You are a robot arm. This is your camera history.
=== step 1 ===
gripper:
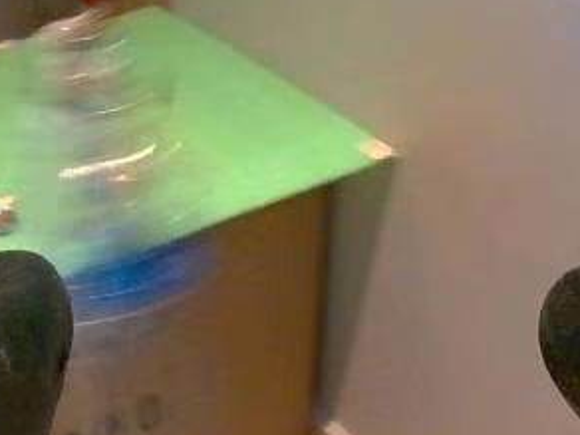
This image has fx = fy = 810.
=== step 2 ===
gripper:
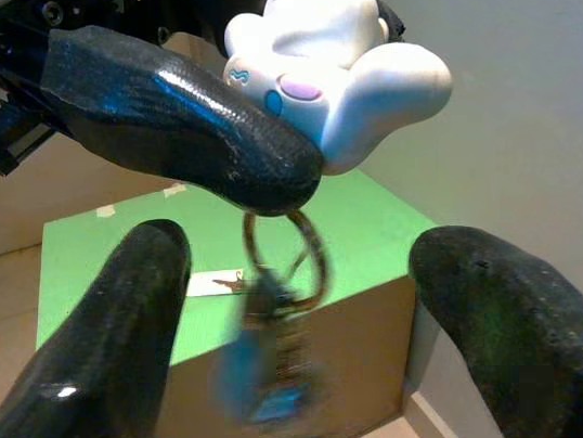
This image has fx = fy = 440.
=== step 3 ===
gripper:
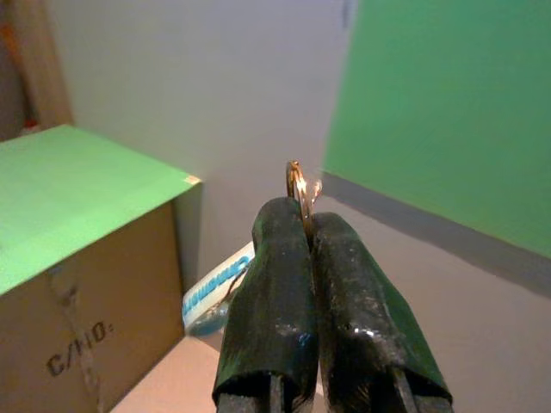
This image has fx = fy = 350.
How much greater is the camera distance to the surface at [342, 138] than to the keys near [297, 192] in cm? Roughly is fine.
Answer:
36
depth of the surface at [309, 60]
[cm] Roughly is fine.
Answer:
45
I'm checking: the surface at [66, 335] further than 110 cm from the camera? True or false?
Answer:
false
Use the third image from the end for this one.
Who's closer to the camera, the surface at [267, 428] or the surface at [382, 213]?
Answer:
surface at [382, 213]
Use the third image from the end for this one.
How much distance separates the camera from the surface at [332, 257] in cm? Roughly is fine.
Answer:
88
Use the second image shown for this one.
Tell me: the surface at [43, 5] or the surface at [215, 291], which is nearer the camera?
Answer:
surface at [43, 5]
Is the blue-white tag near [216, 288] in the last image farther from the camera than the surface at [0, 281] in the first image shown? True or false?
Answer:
true
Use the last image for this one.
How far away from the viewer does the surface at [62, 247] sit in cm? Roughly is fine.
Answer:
49
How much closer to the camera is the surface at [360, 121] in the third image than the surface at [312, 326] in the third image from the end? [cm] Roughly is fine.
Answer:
44
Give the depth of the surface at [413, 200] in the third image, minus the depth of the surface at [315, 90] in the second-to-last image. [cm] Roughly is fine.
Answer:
36
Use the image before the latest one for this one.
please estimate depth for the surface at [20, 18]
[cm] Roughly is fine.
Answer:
10
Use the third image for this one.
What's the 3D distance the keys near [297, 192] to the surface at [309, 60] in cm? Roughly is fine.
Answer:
40
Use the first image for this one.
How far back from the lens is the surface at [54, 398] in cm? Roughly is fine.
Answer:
9
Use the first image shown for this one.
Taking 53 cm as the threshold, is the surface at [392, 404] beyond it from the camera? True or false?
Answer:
true
